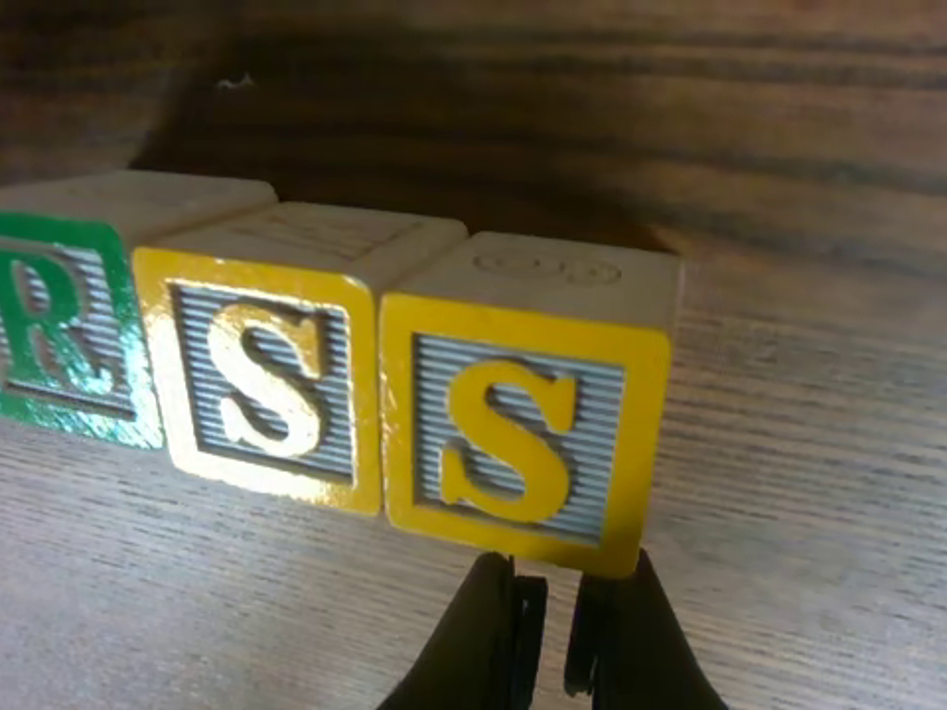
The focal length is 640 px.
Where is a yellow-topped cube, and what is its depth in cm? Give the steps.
Position in the image: (527, 324)
Edge pixels: (382, 378), (660, 418)
Size in the image = sqrt((660 - 382)^2 + (418 - 378)^2) = 281 px
Actual size ≈ 2.9 cm
Distance = focal length * actual size / size in the image = 640 * 2.9 / 281 = 6.6 cm
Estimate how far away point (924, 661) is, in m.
0.100
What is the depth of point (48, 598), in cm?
15.9
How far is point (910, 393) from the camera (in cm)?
8.5
